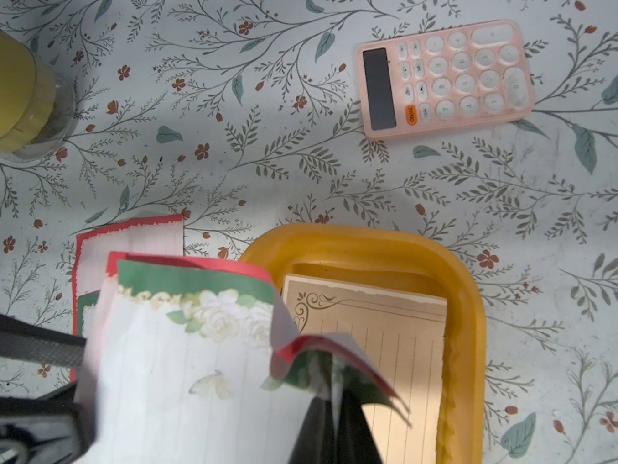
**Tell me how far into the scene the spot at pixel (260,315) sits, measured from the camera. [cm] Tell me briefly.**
Its depth is about 11.0 centimeters.

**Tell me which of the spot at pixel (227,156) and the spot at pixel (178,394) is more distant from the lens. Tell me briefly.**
I think the spot at pixel (227,156).

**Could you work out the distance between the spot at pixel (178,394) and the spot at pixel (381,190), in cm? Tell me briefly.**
Around 21.3 centimeters.

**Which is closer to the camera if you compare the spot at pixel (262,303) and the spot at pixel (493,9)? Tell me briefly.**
That would be the spot at pixel (262,303).

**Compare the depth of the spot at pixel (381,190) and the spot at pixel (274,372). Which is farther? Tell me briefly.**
It would be the spot at pixel (381,190).

